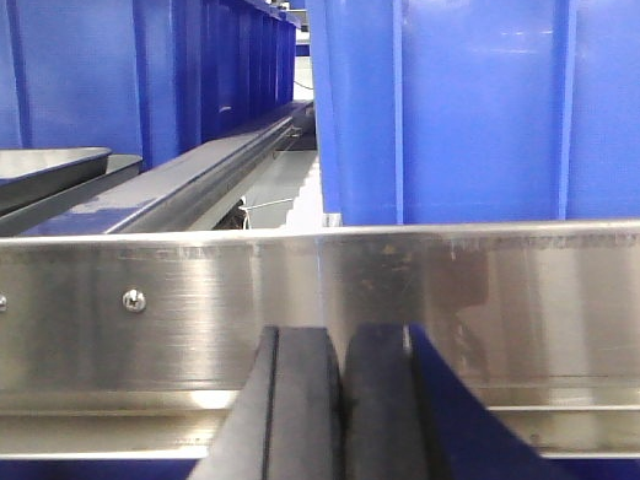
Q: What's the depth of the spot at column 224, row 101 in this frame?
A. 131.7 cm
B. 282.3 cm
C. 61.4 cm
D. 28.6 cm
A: C
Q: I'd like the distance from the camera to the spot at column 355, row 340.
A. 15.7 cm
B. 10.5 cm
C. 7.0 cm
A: B
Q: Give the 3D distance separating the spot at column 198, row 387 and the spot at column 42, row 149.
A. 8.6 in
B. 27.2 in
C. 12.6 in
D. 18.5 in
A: C
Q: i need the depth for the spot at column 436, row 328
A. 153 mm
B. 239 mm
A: B
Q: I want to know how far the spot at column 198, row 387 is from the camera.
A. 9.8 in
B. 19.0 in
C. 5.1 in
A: A
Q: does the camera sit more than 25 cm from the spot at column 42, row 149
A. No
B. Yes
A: B
